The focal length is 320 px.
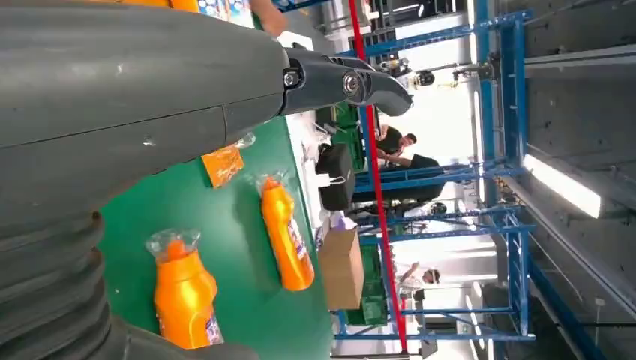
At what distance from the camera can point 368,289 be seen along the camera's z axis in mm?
2671

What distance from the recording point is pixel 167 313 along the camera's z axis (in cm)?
38.3

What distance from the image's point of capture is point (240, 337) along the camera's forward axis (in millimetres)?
588

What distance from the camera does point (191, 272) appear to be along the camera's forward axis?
400mm

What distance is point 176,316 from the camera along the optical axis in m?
0.383
